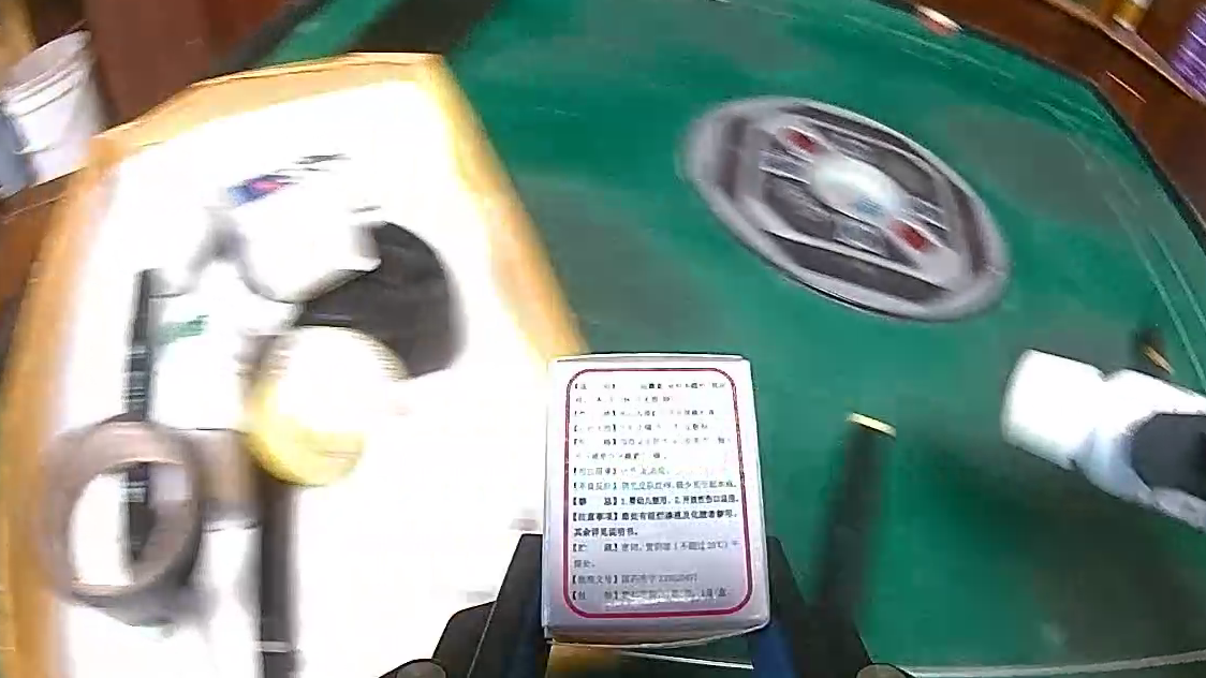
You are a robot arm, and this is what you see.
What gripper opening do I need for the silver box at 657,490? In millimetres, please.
33 millimetres

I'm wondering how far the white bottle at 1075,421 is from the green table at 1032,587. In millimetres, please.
Roughly 103 millimetres.

